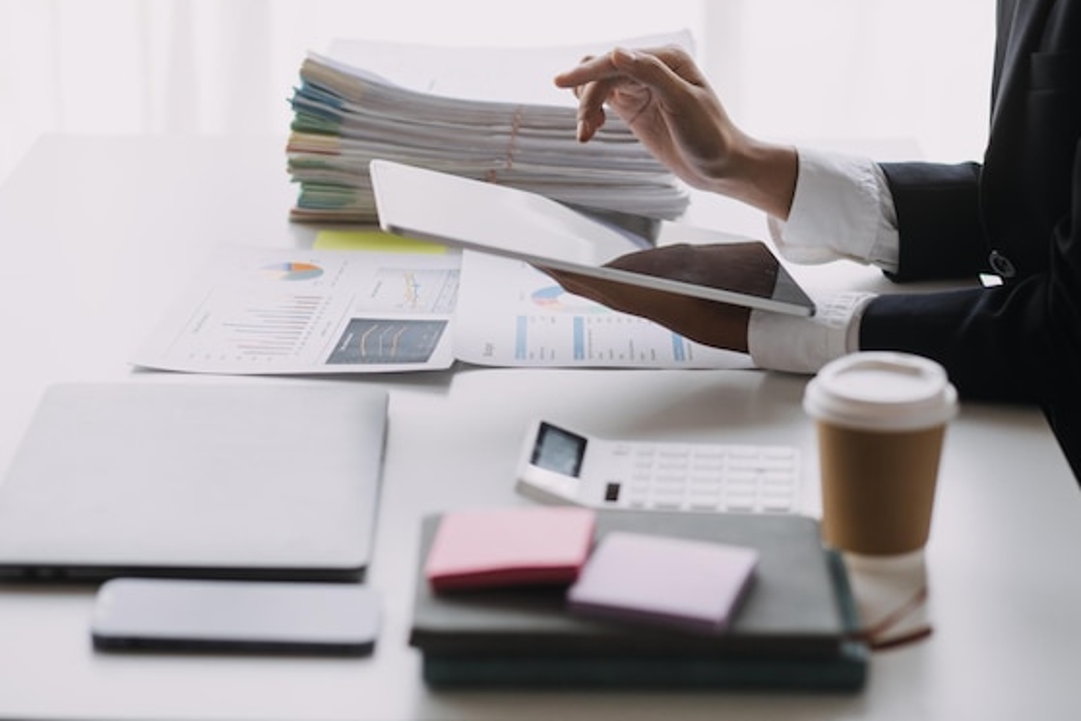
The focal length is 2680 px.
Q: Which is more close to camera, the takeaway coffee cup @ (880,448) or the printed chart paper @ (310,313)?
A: the takeaway coffee cup
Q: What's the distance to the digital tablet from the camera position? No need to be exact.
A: 1.7 metres
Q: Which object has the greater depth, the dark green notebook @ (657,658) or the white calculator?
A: the white calculator
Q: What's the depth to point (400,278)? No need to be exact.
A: 1.8 metres
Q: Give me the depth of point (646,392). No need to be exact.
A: 1.6 metres
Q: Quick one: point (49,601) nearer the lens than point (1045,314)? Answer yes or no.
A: yes
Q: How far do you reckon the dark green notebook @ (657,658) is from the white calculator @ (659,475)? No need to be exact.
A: 0.2 metres
